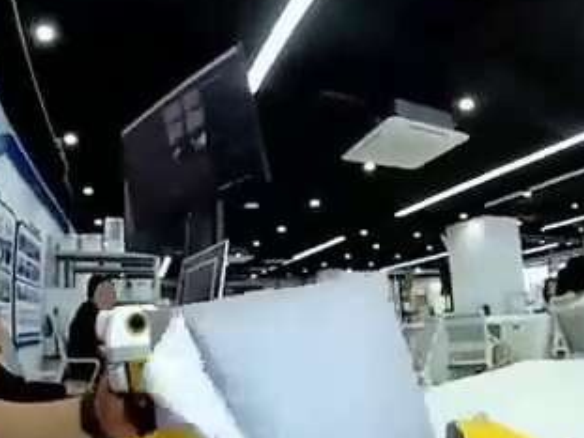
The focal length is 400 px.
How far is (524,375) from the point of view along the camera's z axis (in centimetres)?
82.1

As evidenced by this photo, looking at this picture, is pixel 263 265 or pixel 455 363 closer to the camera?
pixel 455 363

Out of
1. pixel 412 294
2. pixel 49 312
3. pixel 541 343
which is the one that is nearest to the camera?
pixel 541 343

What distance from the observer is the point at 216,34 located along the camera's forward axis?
8.768 feet

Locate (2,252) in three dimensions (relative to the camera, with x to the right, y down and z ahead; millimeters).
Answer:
(-2432, 223, 2648)

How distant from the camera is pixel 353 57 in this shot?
9.687ft

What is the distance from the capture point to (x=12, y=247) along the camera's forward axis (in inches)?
113.84

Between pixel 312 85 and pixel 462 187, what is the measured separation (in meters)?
2.67

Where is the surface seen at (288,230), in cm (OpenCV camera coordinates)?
(-5.3, 15.4, 545.4)

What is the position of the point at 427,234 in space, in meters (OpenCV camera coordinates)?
(1.911, 0.201, 5.382)

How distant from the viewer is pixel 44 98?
3055 millimetres

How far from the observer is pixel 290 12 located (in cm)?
201.0

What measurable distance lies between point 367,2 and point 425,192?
3331 mm

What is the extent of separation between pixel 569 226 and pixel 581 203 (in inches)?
15.63

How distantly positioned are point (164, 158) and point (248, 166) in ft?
1.12

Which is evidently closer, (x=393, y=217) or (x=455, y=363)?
(x=455, y=363)

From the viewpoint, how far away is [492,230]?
525.5 cm

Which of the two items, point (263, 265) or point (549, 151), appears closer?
point (549, 151)

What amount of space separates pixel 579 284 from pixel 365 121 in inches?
96.78

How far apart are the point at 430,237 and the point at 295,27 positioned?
4052mm

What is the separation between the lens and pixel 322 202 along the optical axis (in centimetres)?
538.7

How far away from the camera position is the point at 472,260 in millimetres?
5135

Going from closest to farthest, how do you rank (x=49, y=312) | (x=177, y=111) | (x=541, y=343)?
(x=177, y=111)
(x=541, y=343)
(x=49, y=312)
